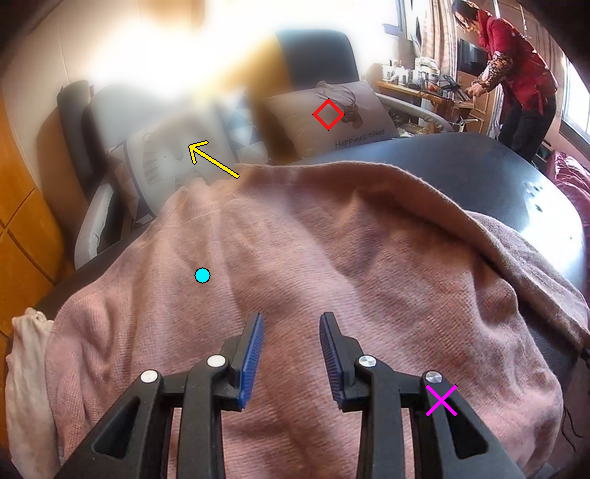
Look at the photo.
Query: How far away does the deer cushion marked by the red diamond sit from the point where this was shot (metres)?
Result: 0.665 m
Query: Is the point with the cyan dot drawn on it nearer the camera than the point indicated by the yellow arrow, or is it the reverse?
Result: The point with the cyan dot drawn on it
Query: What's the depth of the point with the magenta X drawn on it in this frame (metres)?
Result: 0.047 m
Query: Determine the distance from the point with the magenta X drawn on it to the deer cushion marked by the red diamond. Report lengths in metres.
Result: 0.810 m
